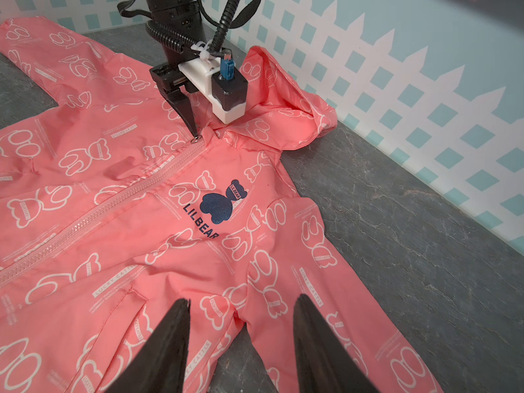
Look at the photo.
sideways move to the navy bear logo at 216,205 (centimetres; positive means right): -3
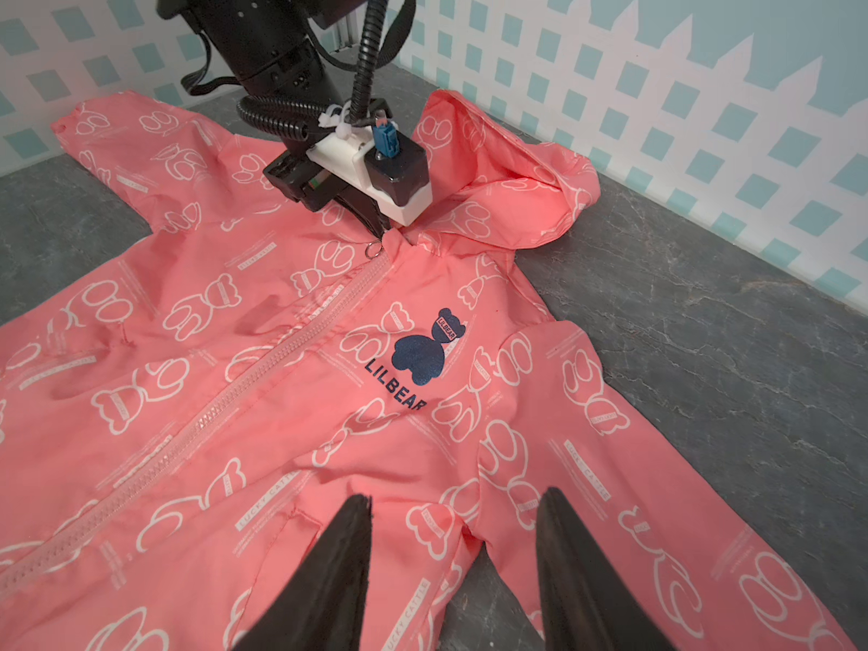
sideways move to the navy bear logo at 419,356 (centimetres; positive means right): -3
